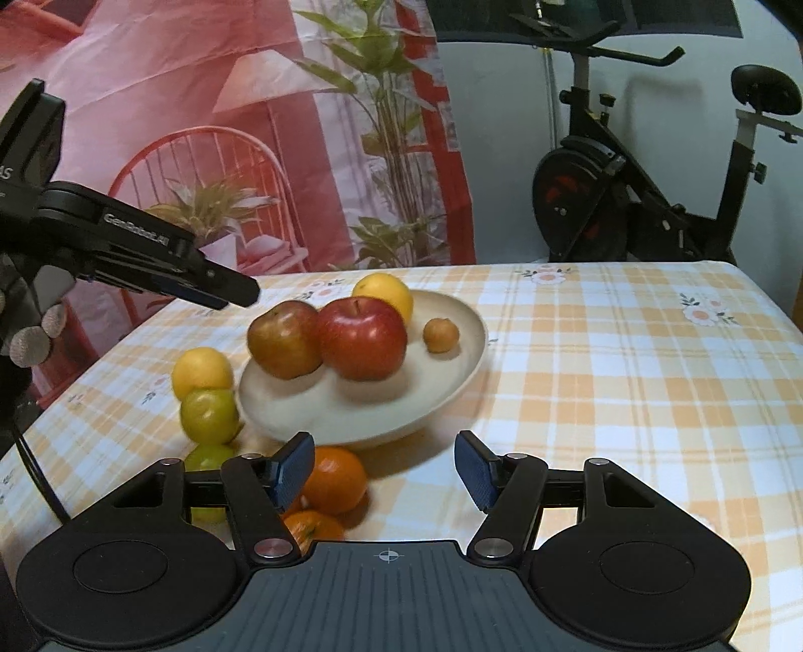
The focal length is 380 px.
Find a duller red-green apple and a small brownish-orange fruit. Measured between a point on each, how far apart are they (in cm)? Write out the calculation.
Duller red-green apple: at (284, 339), depth ≈ 27.9 cm
Small brownish-orange fruit: at (440, 335), depth ≈ 28.2 cm
Offset in the image plane ≈ 11.9 cm
Depth offset = 28.2 - 27.9 = 0.3 cm
Straight-line distance = √(offset in the image plane² + depth offset²) = √(11.9² + 0.3²) = 11.9 cm
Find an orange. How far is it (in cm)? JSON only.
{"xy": [335, 480], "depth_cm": 18.2}
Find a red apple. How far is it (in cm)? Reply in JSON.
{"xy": [362, 339], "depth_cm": 24.9}
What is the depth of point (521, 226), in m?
1.454
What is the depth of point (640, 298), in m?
0.300
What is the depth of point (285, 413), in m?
0.276
